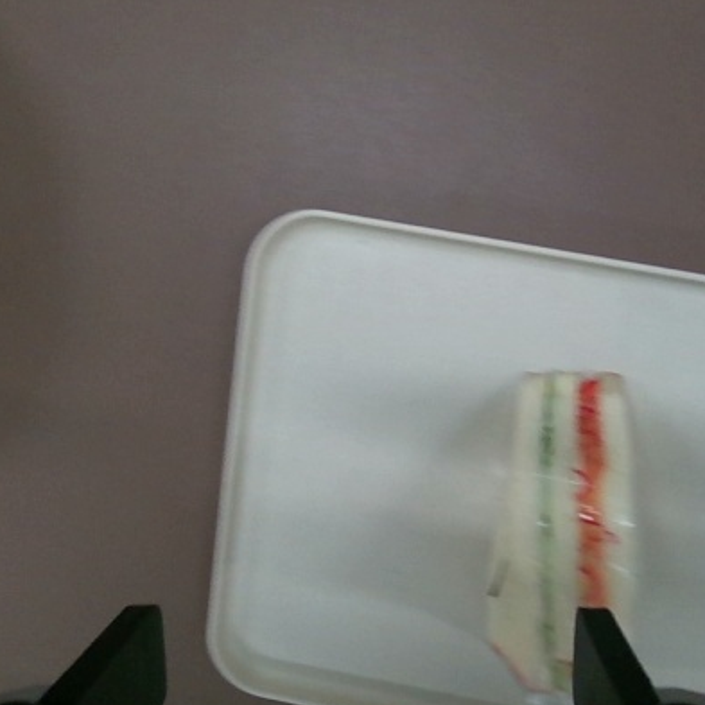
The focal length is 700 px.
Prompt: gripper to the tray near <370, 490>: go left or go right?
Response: Confirmed: left.

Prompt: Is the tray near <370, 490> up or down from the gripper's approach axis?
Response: Shift down.

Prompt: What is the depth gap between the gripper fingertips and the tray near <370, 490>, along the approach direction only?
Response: 0.201 m more.

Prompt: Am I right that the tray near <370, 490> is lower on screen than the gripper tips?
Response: No.

